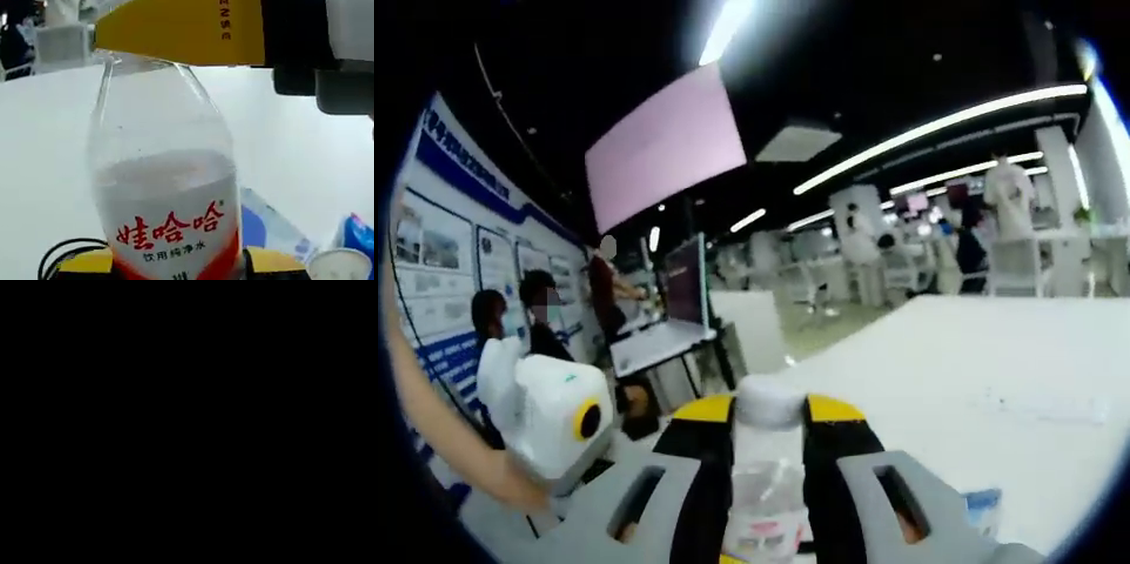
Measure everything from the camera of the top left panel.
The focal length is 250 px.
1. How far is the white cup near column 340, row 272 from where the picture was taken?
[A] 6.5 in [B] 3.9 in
[A]
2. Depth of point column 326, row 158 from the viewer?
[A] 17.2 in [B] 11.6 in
[A]
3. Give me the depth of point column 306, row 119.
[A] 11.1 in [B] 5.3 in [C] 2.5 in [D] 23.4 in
[D]
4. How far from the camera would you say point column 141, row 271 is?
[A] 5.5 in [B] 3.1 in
[B]
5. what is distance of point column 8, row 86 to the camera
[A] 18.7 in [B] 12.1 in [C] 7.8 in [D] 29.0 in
[D]
